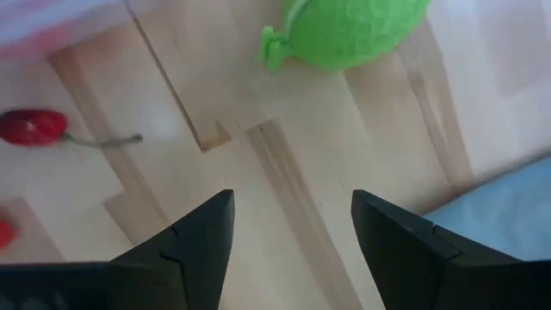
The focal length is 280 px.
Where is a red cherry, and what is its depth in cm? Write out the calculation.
Position in the image: (33, 127)
Edge pixels: (34, 109), (34, 145)
Size in pixels = 145 - 109 = 36 px
True size ≈ 1.6 cm
Depth = focal length · true size / size in pixels = 280 · 1.6 / 36 = 12.4 cm
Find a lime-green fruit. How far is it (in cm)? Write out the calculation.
Position in the image: (339, 31)
Edge pixels: (263, 35), (406, 35)
Size in pixels = 406 - 263 = 143 px
True size ≈ 6.3 cm
Depth = focal length · true size / size in pixels = 280 · 6.3 / 143 = 12.3 cm
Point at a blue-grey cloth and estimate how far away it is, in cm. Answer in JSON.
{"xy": [498, 215], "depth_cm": 17.5}
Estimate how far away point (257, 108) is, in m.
0.15
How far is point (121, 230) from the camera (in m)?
0.15
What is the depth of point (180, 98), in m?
0.14
